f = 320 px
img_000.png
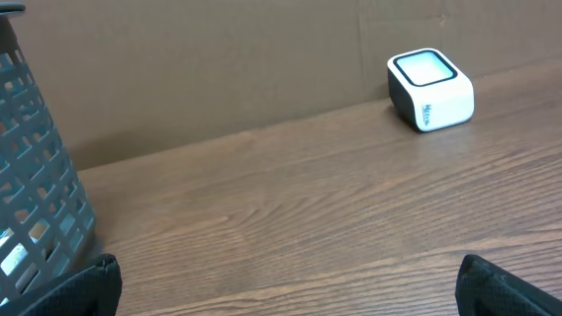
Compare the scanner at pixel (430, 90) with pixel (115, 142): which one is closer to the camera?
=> the scanner at pixel (430, 90)
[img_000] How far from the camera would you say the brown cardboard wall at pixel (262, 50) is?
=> 58.1 centimetres
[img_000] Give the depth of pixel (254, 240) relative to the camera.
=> 36.0 centimetres
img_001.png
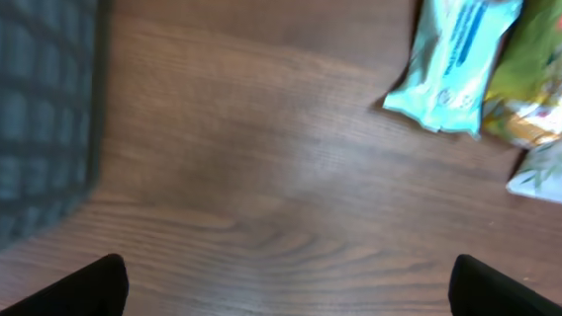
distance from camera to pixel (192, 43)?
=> 29.4 centimetres
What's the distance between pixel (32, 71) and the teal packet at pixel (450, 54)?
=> 30.2 centimetres
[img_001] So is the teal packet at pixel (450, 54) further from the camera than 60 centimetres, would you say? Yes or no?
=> no
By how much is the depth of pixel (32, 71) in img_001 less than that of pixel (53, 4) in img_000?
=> 33.1 centimetres
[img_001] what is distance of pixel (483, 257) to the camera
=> 28.6 centimetres
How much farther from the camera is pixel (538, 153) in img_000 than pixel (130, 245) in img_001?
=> 7.8 centimetres
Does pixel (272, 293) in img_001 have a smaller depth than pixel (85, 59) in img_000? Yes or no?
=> yes
